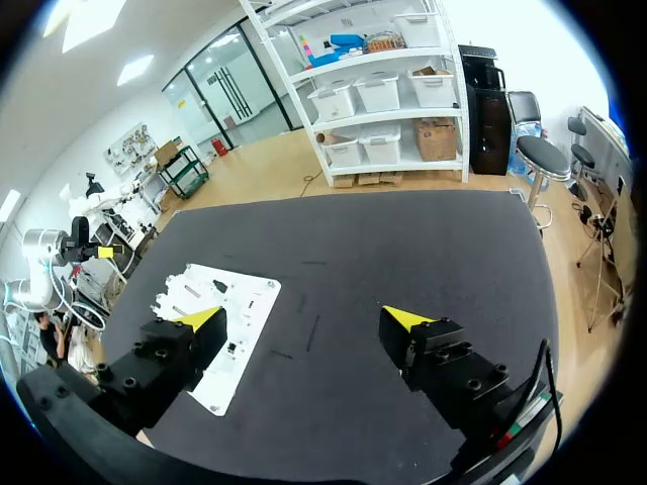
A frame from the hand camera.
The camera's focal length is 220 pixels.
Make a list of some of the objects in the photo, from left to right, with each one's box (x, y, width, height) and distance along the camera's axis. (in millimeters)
white plastic board: [152, 264, 129, 152], 349 mm
cardboard box: [154, 141, 25, 26], 2569 mm
cardboard box: [158, 188, 22, 25], 2983 mm
red fire extinguisher: [211, 138, 17, 19], 3362 mm
white plastic storage bin: [307, 80, 50, 41], 1161 mm
white plastic storage bin: [321, 130, 41, 38], 1458 mm
cardboard box: [334, 175, 22, 13], 1667 mm
white plastic storage bin: [353, 72, 47, 41], 1031 mm
cardboard box: [358, 173, 22, 13], 1564 mm
white plastic storage bin: [359, 123, 42, 42], 1288 mm
cardboard box: [380, 172, 23, 13], 1444 mm
white plastic storage bin: [407, 70, 50, 38], 877 mm
cardboard box: [413, 117, 44, 45], 1129 mm

